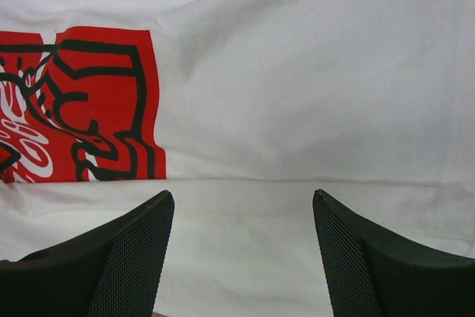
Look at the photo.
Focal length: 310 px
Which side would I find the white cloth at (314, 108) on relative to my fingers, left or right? Easy: right.
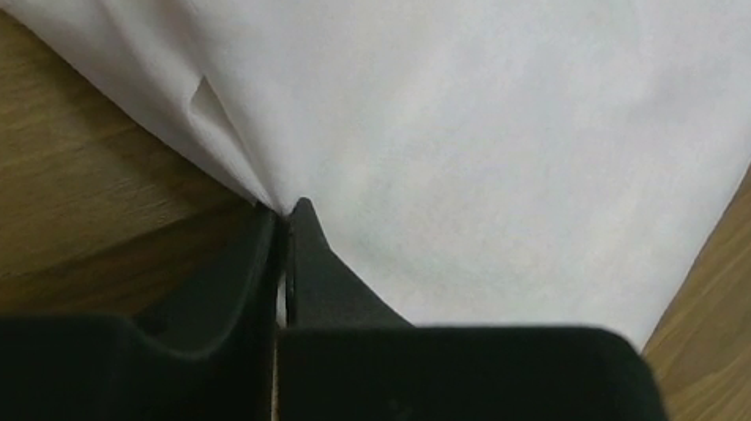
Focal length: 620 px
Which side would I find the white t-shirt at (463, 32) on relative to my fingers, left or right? Easy: right.
